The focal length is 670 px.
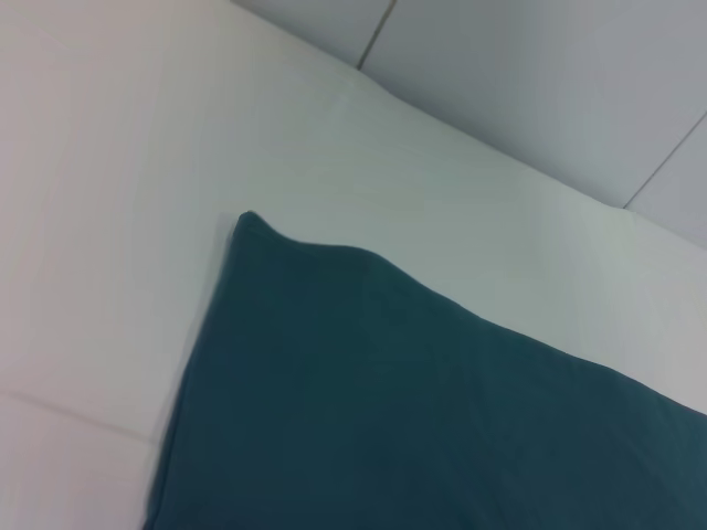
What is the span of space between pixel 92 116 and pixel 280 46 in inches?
11.77

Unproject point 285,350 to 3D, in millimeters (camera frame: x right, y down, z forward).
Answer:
(-33, 44, 364)

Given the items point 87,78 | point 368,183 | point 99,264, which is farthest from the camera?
point 368,183

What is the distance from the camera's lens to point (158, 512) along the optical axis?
261 millimetres

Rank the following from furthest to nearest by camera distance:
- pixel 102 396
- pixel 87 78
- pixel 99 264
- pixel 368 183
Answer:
pixel 368 183
pixel 87 78
pixel 99 264
pixel 102 396

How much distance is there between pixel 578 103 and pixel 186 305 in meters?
0.574

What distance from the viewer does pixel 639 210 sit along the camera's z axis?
2.805 ft

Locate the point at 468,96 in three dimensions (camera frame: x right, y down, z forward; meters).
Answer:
(0.139, -0.197, 0.764)

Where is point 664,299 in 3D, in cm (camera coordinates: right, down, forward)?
(32.5, 3.1, 69.5)

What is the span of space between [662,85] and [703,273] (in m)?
0.233

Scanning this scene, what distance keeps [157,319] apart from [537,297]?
13.27 inches

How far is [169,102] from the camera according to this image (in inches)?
19.91

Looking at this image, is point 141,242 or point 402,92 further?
point 402,92

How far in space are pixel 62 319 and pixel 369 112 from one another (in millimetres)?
443

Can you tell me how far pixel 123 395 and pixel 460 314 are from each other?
25.8 centimetres

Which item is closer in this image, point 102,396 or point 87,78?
point 102,396

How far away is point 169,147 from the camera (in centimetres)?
46.2

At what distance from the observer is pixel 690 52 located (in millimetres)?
728

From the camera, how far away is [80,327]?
1.031ft

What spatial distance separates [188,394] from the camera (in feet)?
1.022

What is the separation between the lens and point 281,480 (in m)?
0.302

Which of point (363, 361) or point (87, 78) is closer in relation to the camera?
point (363, 361)

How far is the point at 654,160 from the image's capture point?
81.1cm
